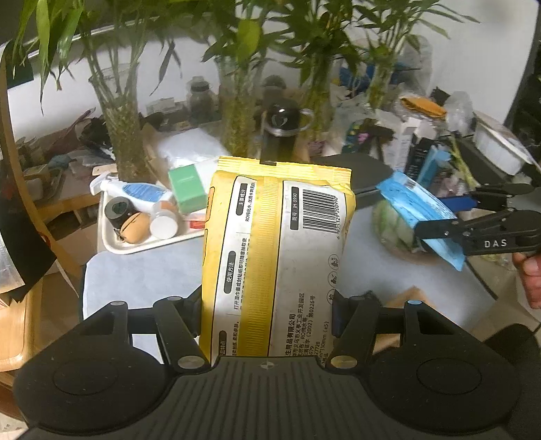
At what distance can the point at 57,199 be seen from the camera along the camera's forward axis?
2.064ft

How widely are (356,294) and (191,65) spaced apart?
97.7cm

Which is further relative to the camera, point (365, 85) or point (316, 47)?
point (365, 85)

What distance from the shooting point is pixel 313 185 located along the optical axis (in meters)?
0.130

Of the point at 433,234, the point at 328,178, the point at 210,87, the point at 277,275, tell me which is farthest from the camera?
the point at 210,87

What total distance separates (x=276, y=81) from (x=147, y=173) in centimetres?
64.0

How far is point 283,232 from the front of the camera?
0.377 feet

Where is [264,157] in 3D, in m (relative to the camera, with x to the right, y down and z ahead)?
(-0.011, -0.121, 0.494)

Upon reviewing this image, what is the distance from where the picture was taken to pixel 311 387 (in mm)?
50

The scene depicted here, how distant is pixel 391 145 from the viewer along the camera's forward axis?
0.684 m

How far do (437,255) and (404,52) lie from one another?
117.6 cm

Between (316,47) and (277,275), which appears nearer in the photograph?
(277,275)

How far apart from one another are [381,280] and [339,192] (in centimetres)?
42.6

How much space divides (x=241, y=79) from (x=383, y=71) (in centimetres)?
47.7

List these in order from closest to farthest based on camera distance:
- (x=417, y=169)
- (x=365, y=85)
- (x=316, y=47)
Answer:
(x=316, y=47) < (x=417, y=169) < (x=365, y=85)

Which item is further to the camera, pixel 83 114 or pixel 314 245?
pixel 83 114

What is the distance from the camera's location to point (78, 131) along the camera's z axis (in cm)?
73.9

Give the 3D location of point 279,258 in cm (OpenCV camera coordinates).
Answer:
(0.4, 1.7, 11.1)

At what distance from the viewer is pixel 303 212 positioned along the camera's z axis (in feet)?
0.393

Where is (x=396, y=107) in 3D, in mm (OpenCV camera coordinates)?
(446, -400, 769)

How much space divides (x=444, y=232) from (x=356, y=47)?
528mm

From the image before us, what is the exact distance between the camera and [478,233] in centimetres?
16.3

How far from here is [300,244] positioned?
11.4 cm
